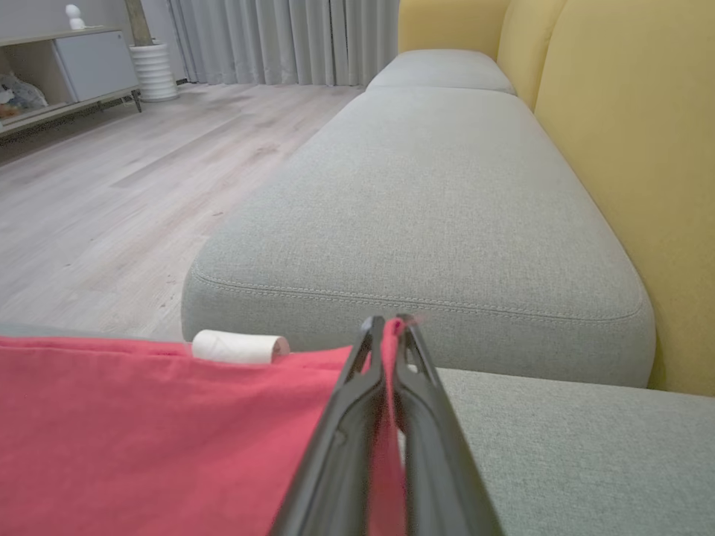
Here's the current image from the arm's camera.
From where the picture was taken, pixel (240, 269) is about 42.7 cm away.
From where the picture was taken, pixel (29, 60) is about 208.3 cm away.
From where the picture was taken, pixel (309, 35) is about 311.5 cm away.
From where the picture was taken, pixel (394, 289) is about 38.5 cm away.
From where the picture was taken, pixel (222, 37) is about 326.6 cm away.
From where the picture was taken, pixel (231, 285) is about 41.9 cm away.
